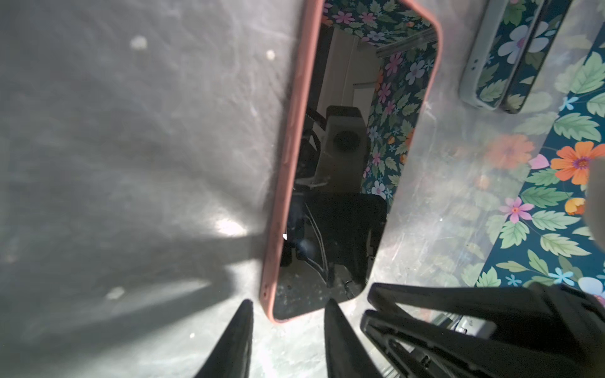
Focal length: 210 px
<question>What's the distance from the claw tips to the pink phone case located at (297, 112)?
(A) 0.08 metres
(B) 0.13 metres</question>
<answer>(A) 0.08 metres</answer>
